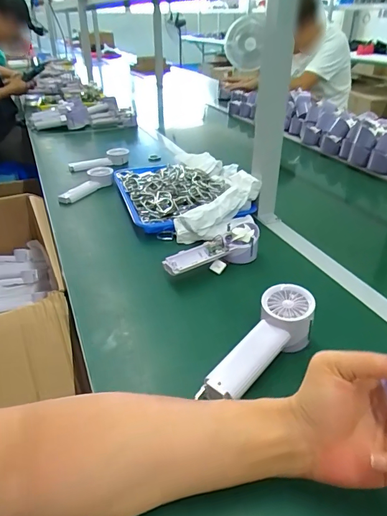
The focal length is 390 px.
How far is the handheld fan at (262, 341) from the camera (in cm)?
46.8
